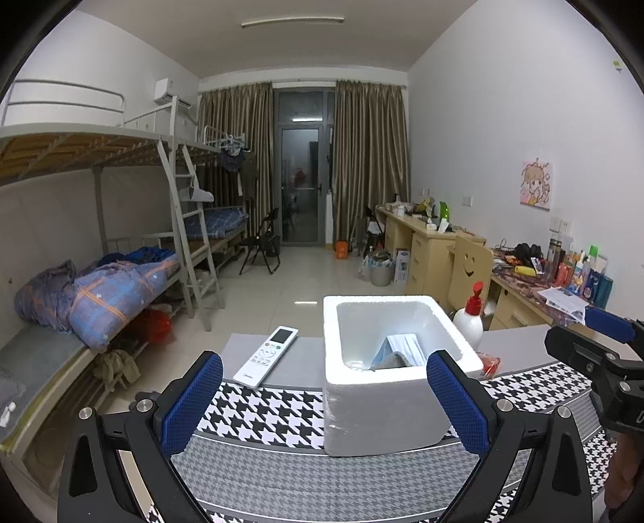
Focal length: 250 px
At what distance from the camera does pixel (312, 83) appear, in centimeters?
Approx. 295.9 cm
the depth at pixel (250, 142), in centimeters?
Approx. 323.5 cm
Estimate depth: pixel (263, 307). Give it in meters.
Approx. 2.182 m
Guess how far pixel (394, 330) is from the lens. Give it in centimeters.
Approx. 37.8 cm
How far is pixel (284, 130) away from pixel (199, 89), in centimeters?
Approx. 176.6 cm
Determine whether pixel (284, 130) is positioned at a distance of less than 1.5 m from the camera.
No
